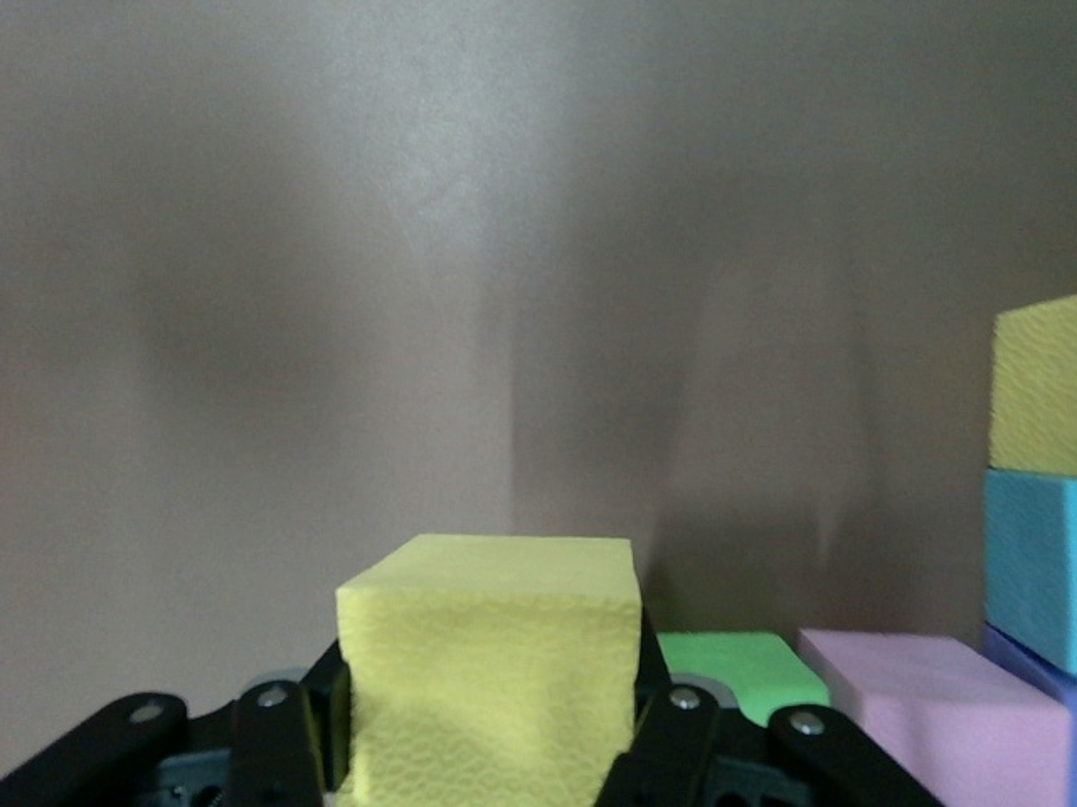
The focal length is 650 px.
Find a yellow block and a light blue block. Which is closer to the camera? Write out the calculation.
Yellow block: at (492, 648), depth ≈ 12.0 cm
Light blue block: at (1030, 559), depth ≈ 21.8 cm
Comparison: 12.0 < 21.8
Closer: yellow block
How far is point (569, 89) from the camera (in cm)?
26.2
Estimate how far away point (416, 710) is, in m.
0.121
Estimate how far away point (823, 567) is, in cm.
25.6
